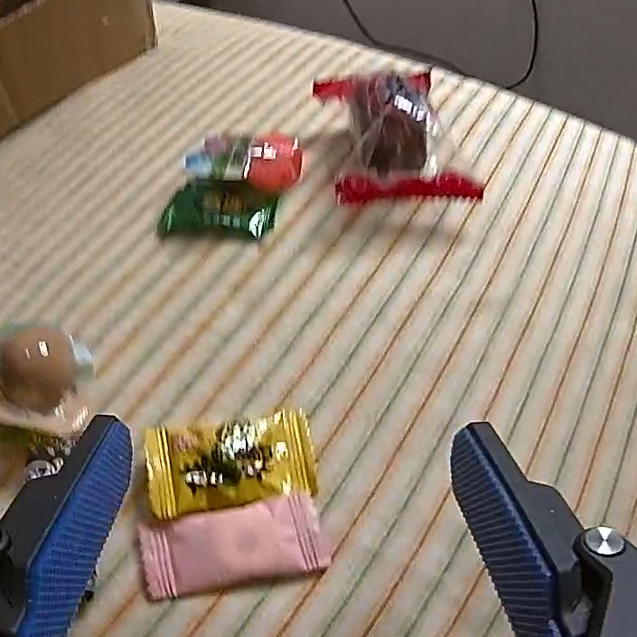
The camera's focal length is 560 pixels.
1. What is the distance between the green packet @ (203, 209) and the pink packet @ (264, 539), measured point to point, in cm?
Best guess: 12.4 centimetres.
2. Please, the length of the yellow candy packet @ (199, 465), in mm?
48 millimetres, roughly.
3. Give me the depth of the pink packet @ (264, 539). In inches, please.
Somewhere near 5.4 inches.
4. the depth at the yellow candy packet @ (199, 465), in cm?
About 14.7 centimetres.
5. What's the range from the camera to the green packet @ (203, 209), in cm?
21.1 centimetres.
